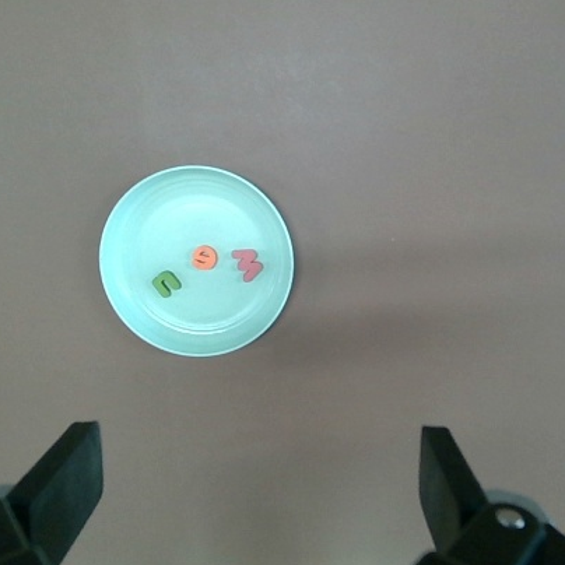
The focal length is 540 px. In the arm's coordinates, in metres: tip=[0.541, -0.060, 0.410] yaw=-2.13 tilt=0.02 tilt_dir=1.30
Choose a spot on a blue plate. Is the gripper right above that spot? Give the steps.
Blue plate: pixel (196, 258)
Spot straight below the gripper: (296, 248)
Gap right in the picture ≈ -0.105 m
Gap up in the picture ≈ -0.007 m
Picture right, in the arm's axes = (cos(yaw), sin(yaw)) = (cos(-2.13), sin(-2.13)) = (-0.531, -0.848)
Picture up, in the arm's axes = (-sin(yaw), cos(yaw)) = (0.848, -0.531)
Move = gap right · picture right + gap up · picture up = -0.105 · (-0.531, -0.848) + (-0.007) · (0.848, -0.531) = (0.050, 0.093) m
Target = tip + move = (0.541, -0.060) + (0.050, 0.093) = (0.591, 0.033) m
Distance to move = √(0.050² + 0.093²) = 0.106 m
Lined up (within 0.02 m)? 0.106 ≥ 0.02, so no
